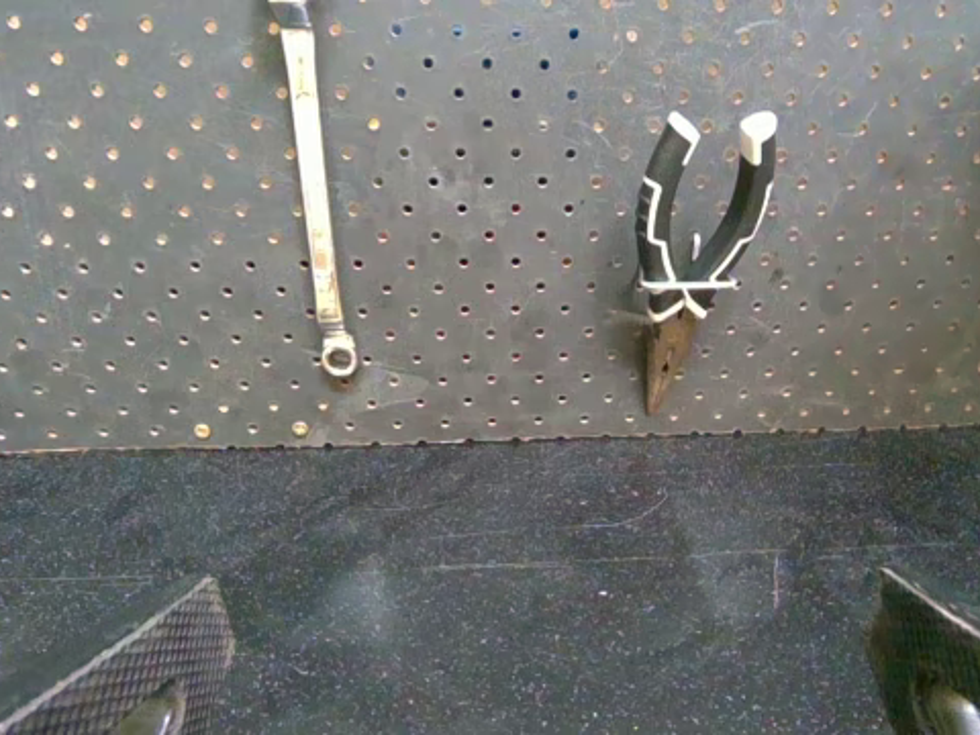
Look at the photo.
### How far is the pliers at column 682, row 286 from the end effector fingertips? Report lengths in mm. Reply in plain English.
The pliers at column 682, row 286 sit 233 mm from the gripper's fingertips.

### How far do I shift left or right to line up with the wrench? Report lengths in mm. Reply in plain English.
The arm's lateral step to align the jaws with the wrench is 117 mm left.

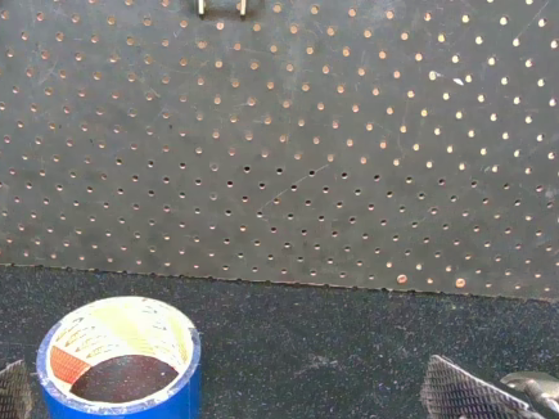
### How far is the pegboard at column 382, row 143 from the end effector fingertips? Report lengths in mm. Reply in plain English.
The pegboard sits 272 mm from the gripper's fingertips.

